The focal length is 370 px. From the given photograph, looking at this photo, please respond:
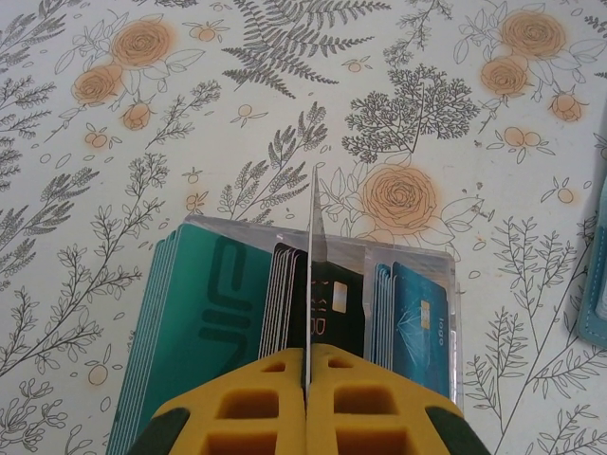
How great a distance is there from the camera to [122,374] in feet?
0.575

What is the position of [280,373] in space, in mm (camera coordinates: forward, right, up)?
(76, -4, -30)

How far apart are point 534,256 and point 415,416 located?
163 mm

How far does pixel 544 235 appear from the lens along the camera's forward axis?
0.191 metres

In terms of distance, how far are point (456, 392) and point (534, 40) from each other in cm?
21.9

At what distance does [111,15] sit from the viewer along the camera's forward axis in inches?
9.97

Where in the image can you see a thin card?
(310, 238)

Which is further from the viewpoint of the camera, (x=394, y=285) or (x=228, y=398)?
(x=394, y=285)

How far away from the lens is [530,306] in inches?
7.07

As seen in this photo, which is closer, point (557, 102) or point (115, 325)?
point (115, 325)

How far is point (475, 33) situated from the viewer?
0.779 ft

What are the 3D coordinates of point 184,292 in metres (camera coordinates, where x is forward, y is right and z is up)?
(0.124, -0.038, -0.022)

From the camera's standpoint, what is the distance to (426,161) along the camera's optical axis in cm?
20.8

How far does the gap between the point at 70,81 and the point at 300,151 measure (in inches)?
6.13

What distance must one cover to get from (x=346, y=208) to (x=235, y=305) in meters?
0.092

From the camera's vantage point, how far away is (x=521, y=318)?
17.8cm

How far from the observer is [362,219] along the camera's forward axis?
0.198 metres

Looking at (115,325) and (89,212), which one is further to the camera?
(89,212)
